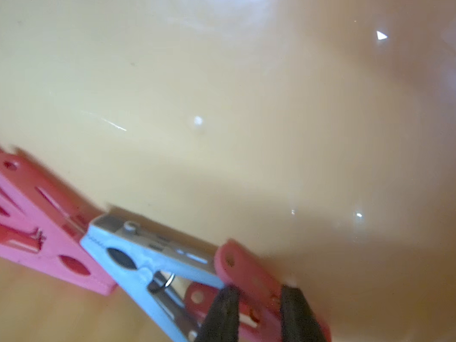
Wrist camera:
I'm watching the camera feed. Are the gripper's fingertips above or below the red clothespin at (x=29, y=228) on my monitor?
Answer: Below.
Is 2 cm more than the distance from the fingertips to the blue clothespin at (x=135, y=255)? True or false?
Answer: False.
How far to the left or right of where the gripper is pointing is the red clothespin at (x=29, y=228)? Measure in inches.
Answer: Left: 3.5 in.
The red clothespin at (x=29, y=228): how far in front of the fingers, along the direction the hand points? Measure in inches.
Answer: 0.9 in.
